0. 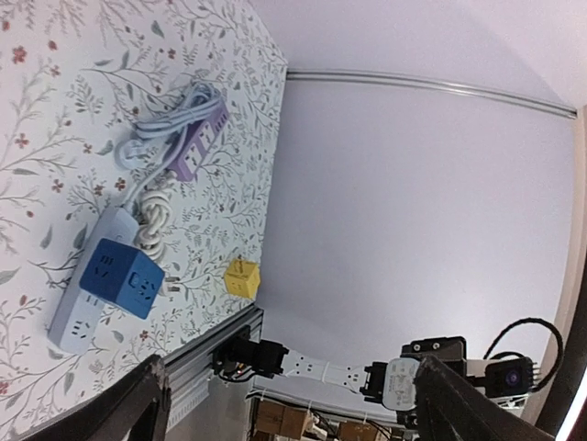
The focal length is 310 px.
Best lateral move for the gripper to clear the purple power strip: right.
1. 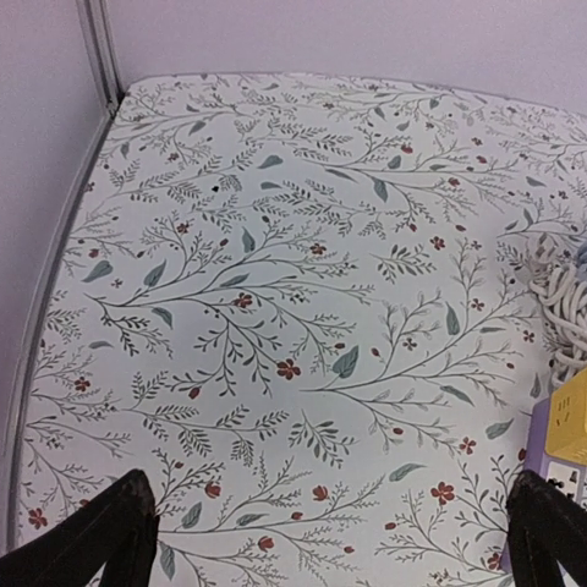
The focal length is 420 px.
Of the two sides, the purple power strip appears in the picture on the right.
